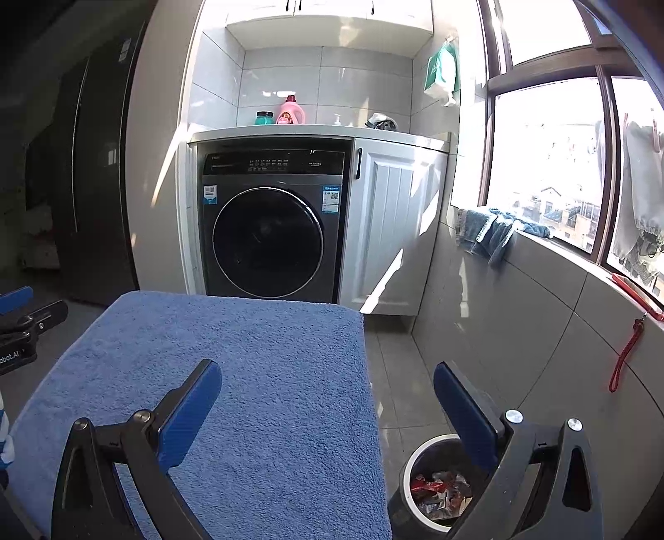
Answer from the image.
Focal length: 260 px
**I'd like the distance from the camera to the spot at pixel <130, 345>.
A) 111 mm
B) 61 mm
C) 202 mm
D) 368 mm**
D

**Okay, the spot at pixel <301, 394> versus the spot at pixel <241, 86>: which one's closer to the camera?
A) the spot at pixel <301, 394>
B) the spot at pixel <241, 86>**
A

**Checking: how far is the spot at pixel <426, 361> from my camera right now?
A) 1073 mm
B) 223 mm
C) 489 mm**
A

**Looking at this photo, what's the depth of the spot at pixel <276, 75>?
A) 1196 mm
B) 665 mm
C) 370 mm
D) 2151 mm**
A

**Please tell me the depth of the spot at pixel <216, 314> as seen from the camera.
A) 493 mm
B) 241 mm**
A

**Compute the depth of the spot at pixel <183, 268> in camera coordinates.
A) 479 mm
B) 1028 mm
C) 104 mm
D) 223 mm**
B

